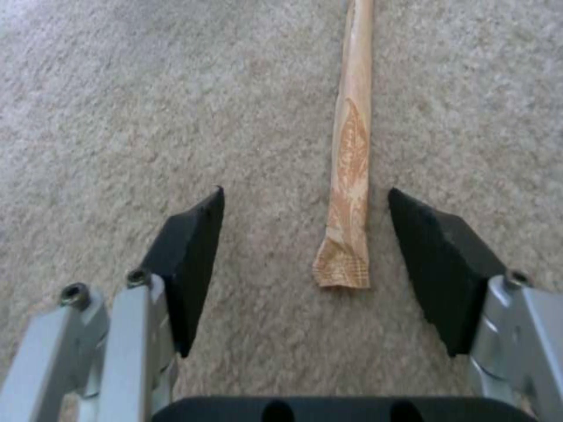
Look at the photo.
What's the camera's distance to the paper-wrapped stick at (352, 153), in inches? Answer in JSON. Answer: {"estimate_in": 4.9}
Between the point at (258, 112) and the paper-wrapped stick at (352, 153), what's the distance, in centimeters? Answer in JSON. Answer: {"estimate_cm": 6.7}
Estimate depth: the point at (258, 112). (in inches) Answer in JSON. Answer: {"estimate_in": 6.6}
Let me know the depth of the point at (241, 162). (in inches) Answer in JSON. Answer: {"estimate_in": 6.1}
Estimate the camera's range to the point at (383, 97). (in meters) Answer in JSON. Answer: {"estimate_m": 0.150}
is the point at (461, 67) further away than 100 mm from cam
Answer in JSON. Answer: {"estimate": true}
